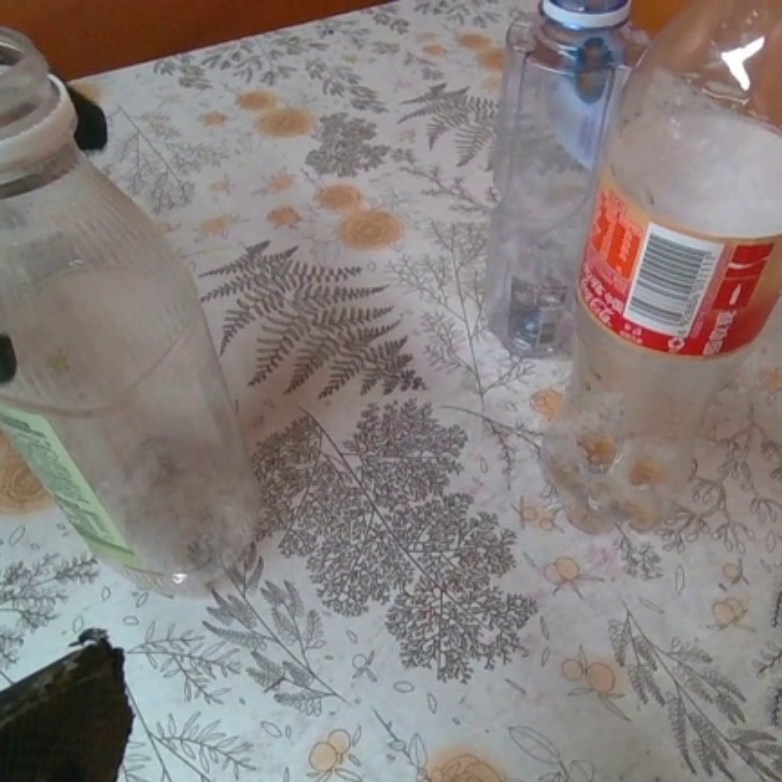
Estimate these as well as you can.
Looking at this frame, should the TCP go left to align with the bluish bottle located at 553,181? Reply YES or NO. NO
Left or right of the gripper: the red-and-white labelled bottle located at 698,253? Right
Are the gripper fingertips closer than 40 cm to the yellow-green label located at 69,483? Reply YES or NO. YES
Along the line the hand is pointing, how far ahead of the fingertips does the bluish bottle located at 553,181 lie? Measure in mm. Approximately 238 mm
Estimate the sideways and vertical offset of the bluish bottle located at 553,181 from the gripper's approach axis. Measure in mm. 41 mm to the right / 36 mm up
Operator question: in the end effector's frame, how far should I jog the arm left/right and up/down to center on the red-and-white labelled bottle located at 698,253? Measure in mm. 63 mm to the right / 32 mm up
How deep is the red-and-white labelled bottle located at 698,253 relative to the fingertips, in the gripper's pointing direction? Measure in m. Approximately 0.115 m
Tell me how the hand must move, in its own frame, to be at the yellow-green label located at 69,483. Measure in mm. 121 mm to the left / 40 mm down / 119 mm forward
